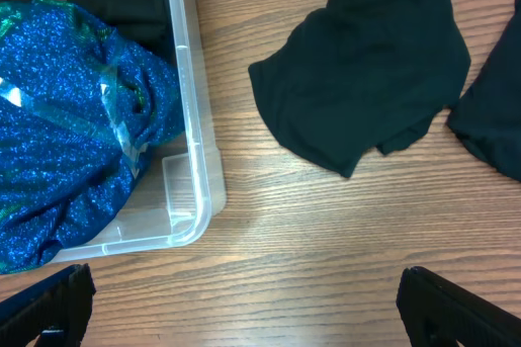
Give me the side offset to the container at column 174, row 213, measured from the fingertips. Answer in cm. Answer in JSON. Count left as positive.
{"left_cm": 8.4}
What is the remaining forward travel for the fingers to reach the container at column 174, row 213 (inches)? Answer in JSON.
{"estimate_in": 10.0}
